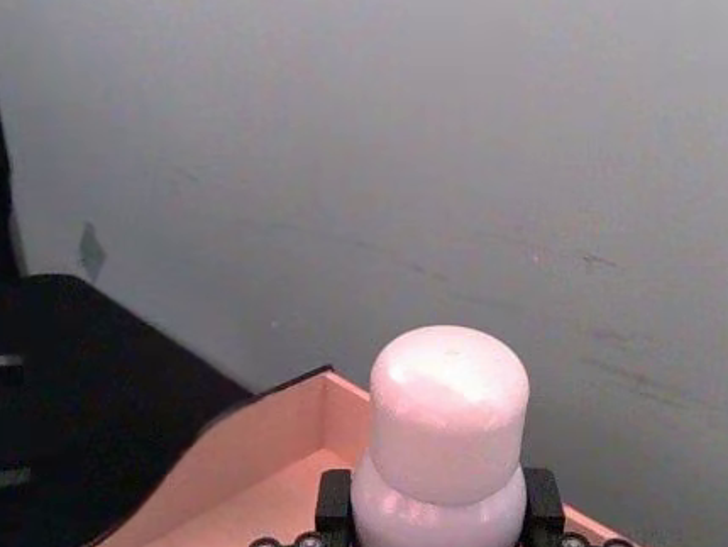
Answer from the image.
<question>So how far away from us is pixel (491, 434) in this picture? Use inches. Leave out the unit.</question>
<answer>5.1</answer>
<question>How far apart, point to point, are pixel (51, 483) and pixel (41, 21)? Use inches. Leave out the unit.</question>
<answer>19.9</answer>
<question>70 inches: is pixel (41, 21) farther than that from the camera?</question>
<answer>No</answer>
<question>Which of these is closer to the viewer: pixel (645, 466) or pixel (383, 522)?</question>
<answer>pixel (383, 522)</answer>
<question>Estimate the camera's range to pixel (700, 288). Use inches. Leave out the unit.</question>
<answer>12.6</answer>
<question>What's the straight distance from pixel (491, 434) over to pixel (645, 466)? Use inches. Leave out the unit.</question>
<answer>11.1</answer>
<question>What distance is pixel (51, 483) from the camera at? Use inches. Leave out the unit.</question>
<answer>19.8</answer>
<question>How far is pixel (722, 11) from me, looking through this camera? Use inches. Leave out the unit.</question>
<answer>11.2</answer>
